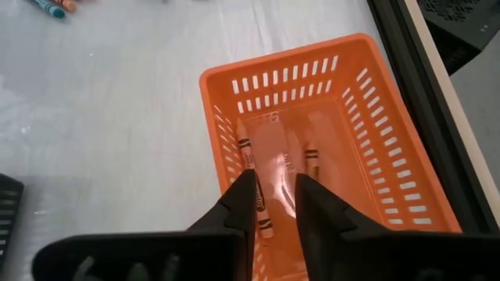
Prompt: need to line up on the orange crayon at pixel [264, 222], how much each way
Use m. Format: JSON Use signs: + is right and down.
Response: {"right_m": -0.001, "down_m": 0.059}

Prompt: Is the orange basket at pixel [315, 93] positioned less than 0.14 metres from the arm's fingertips? Format: JSON
Response: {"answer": true}

Prompt: Along the gripper's axis, how far is the orange crayon at pixel [264, 222] ahead of the jaws (m)? Format: JSON
Response: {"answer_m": 0.050}

